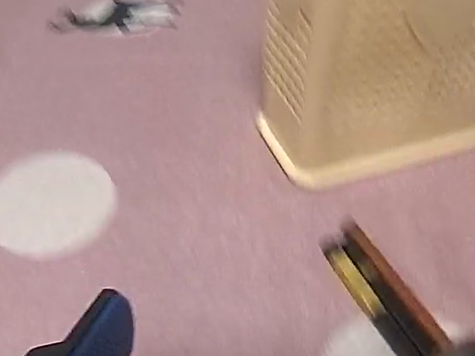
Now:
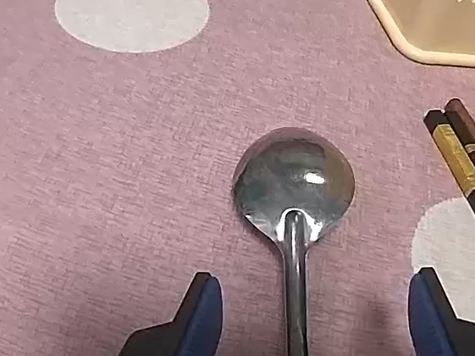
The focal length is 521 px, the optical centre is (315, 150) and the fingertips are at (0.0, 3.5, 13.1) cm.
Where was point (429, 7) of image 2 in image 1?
[305, 136]
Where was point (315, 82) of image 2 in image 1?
[216, 241]
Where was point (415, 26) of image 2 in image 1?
[300, 153]
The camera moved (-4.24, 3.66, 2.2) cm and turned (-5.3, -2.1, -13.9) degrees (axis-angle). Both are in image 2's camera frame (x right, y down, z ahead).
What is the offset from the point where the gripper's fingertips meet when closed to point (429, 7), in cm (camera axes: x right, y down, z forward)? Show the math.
In image 1: (305, 136)
Lens distortion: small
Without the rotation = (305, 136) rotated by (5.3, 2.1, 13.9) degrees = (333, 88)
Shift in x = 333 - 429 = -96 px
Pixels from centre = 333 - 315 = 18 px
Depth = (focal length * move right - pixels from centre * move ahead) / shift = (521 * (-4.24) - 18 * 2.2) / (-96) = (-2209.04 - 39.6) / (-96) = -2248.64 / (-96) = 23.4 cm
Right of the camera ≈ 5.4 cm
Down from the camera ≈ -6.7 cm
From the fingertips = (right, down, depth) - fingertips = (5.4, -6.7, 23.4) - (0.0, 3.5, 13.1) = (5.4, -10.2, 10.3) cm
Between the fingers? no
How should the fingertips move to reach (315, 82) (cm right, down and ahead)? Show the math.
In image 1: (216, 241)
Lens distortion: small
Without the rotation = (216, 241) rotated by (5.3, 2.1, 13.9) degrees = (223, 168)
Shift in x = 223 - 315 = -92 px
Pixels from centre = 223 - 315 = -92 px
Depth = (focal length * move right - pixels from centre * move ahead) / shift = (521 * (-4.24) - (-92) * 2.2) / (-92) = (-2209.04 - (-202.4)) / (-92) = -2006.64 / (-92) = 21.8 cm
Right of the camera = (x - centre x) * depth / focal length = (315 - 315) * 21.8 / 521 = 0.0 cm
Down from the camera = (y - centre y) * depth / focal length = (82 - 150) * 21.8 / 521 = -2.8 cm
From the fingertips = (right, down, depth) - fingertips = (0.0, -2.8, 21.8) - (0.0, 3.5, 13.1) = (0.0, -6.3, 8.7) cm
Between the fingers? no
